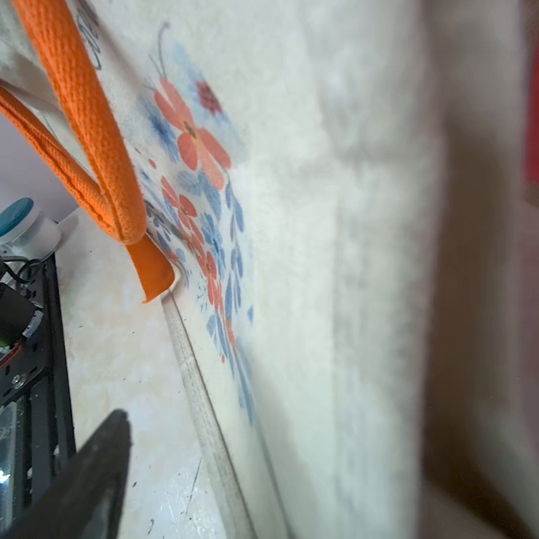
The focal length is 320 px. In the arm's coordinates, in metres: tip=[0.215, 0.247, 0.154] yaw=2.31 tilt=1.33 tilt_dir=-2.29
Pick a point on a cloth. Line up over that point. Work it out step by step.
Cloth: pixel (328, 159)
Spot straight below the gripper: (330, 523)
Gap right in the picture ≈ 0.045 m
Gap up in the picture ≈ 0.001 m
Picture right, in the arm's axes = (cos(yaw), sin(yaw)) = (cos(2.31), sin(2.31)) = (-0.674, 0.739)
Picture up, in the arm's axes = (-sin(yaw), cos(yaw)) = (-0.739, -0.674)
Move = gap right · picture right + gap up · picture up = 0.045 · (-0.674, 0.739) + 0.001 · (-0.739, -0.674) = (-0.031, 0.033) m
Goal = tip + move = (0.215, 0.247) + (-0.031, 0.033) = (0.184, 0.280) m
Length of the move = √((-0.031)² + 0.033²) = 0.045 m
Lined up before the move (within 0.02 m)? 0.045 ≥ 0.02, so no
